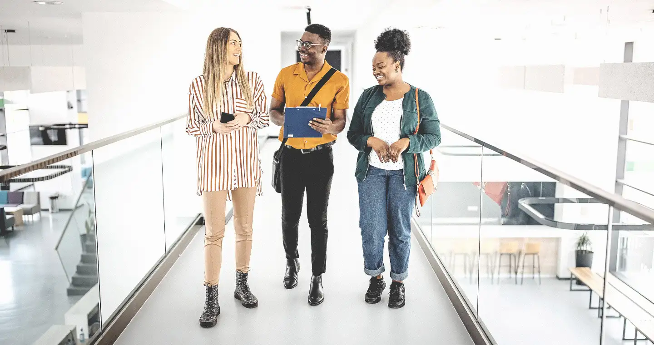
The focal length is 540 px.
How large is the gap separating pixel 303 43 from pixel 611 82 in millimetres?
4316

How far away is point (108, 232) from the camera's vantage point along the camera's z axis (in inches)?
125

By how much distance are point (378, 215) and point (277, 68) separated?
1002 centimetres

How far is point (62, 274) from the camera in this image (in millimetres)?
3615

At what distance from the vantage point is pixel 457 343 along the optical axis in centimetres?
254

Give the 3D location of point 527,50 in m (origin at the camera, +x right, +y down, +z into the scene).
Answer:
(5.45, -3.31, 14.74)

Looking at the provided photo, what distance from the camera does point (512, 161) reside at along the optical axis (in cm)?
231

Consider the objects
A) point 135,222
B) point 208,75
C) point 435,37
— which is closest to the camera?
point 208,75

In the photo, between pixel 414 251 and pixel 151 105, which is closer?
pixel 414 251

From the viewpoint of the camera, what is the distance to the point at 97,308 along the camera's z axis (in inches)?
96.7

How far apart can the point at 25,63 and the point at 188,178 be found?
540 inches

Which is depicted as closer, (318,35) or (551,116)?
(318,35)

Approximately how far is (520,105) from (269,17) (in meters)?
9.22

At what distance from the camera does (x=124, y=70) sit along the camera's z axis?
20.2 ft

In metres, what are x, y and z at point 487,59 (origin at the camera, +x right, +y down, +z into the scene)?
(4.39, -3.11, 14.89)

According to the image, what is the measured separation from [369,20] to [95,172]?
9.02m

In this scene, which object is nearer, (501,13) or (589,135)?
(501,13)

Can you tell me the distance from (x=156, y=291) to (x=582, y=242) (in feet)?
7.43

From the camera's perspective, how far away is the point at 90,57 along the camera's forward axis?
20.1ft

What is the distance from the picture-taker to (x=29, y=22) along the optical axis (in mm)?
8469

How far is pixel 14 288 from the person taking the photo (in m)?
4.04

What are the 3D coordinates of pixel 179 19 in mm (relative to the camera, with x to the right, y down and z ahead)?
(-1650, -1711, 6074)

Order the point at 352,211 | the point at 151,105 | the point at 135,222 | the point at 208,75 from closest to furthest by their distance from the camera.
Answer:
the point at 208,75 < the point at 135,222 < the point at 352,211 < the point at 151,105
